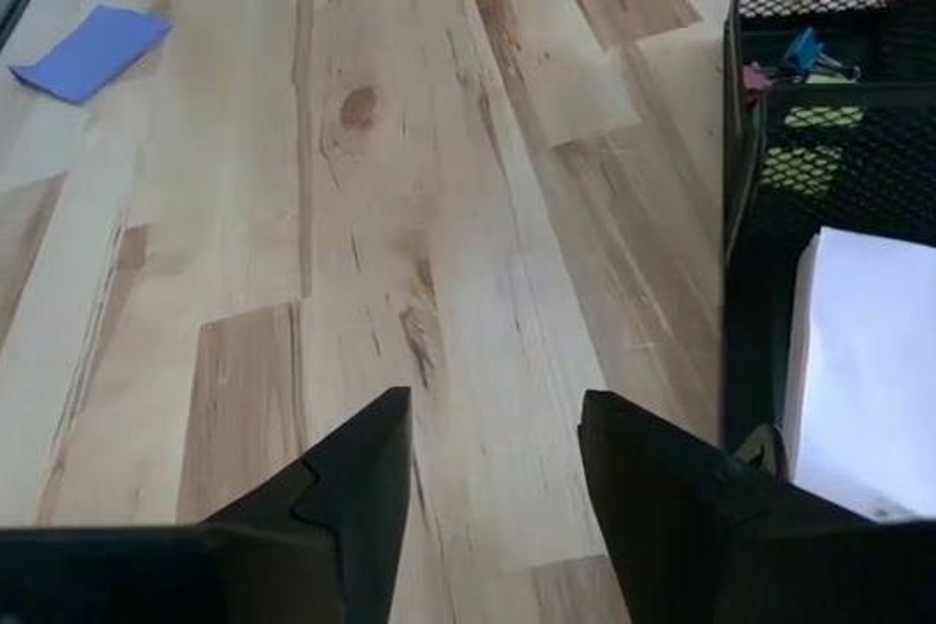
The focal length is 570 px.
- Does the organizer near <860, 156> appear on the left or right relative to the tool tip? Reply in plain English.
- To grasp the organizer near <860, 156>, the jaws have to slide right.
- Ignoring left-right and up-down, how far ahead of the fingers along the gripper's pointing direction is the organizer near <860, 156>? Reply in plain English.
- Looking down the gripper's axis, the fingertips are behind the organizer near <860, 156> by 1.8 inches.
